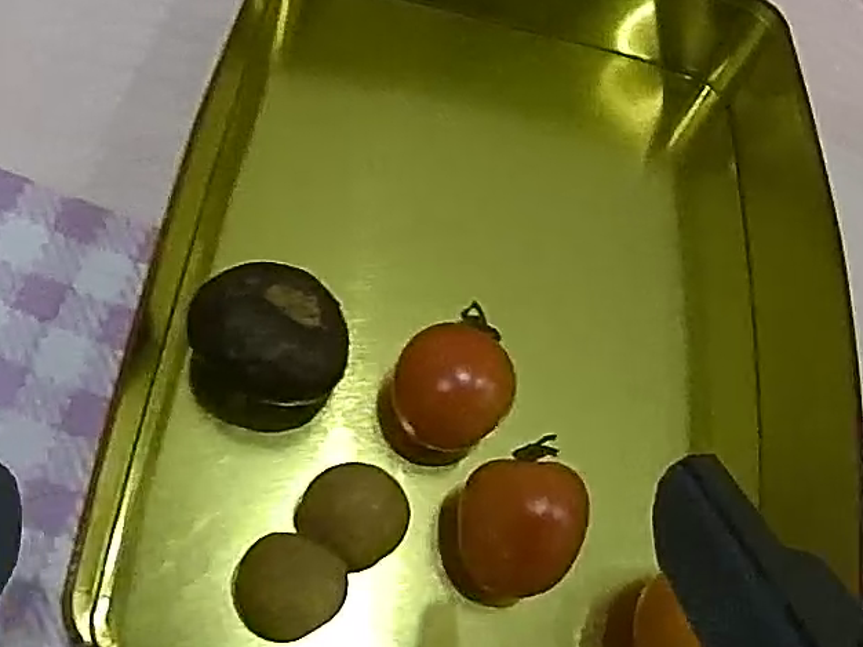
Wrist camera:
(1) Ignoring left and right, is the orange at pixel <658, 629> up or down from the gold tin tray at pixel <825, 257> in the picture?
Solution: Down
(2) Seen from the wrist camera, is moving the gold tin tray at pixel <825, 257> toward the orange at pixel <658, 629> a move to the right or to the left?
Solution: Left
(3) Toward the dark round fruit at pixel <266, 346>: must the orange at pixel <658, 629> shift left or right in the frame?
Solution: Left
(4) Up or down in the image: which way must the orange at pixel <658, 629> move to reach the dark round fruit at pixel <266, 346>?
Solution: Up
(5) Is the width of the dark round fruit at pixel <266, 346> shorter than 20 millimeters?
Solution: No
